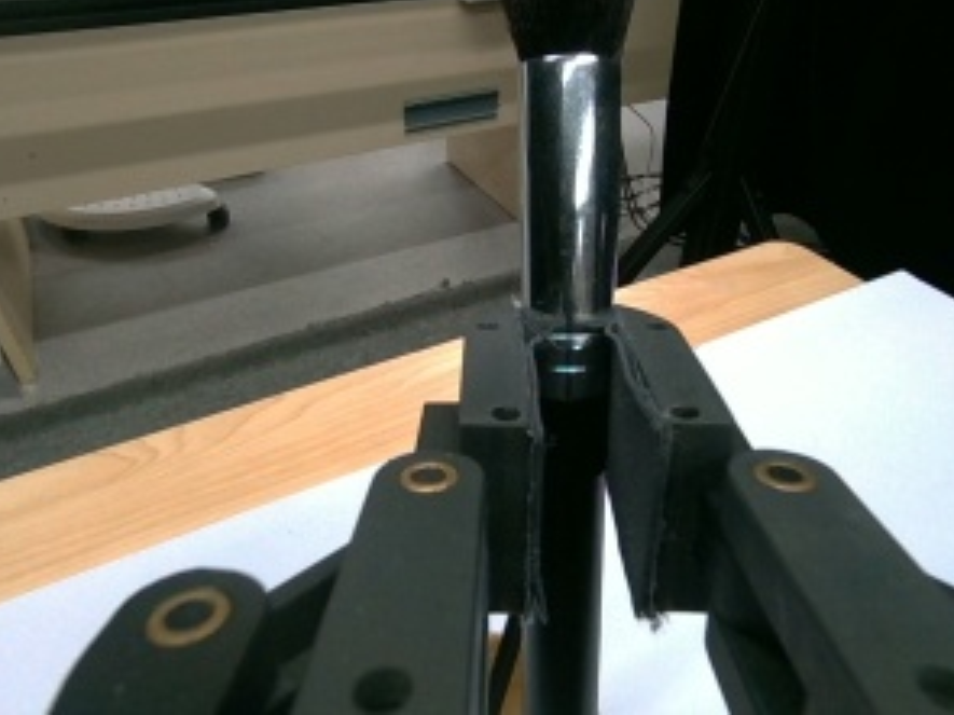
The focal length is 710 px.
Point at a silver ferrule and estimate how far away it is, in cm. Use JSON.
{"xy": [574, 156], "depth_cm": 7.9}
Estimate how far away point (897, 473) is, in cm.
35.0
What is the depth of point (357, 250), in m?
1.714
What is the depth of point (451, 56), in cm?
137.8
